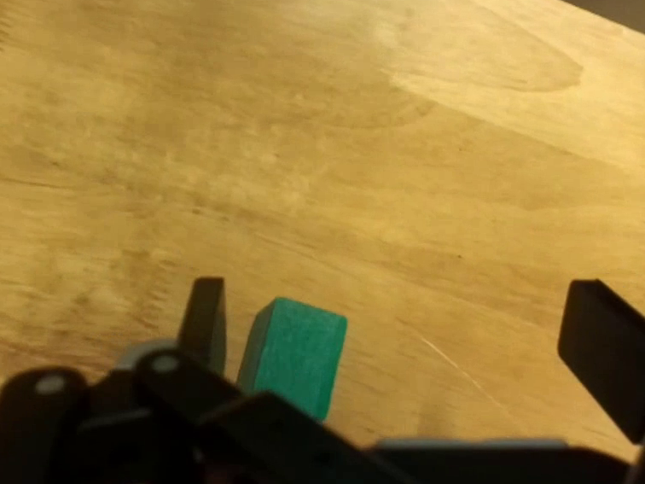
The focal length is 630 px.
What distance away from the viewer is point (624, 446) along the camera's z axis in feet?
0.847

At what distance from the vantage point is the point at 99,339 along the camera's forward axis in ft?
0.711

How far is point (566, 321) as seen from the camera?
16.4 cm

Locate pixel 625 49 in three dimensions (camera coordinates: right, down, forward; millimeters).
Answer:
(143, -91, 309)

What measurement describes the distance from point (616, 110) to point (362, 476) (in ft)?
0.890

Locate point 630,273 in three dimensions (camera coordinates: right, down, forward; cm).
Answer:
(13.2, 1.4, 27.9)

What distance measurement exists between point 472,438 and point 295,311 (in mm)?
99

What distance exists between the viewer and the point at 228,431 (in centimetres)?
8.7

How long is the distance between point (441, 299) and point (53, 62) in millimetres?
179

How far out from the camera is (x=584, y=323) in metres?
0.154

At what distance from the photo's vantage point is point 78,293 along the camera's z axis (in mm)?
219

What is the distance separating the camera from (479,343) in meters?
0.254

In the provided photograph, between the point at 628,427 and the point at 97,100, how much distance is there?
0.206 m

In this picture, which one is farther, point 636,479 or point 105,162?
point 105,162

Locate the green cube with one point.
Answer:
(299, 352)

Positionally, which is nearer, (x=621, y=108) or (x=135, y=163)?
(x=135, y=163)

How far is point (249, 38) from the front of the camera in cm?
26.2
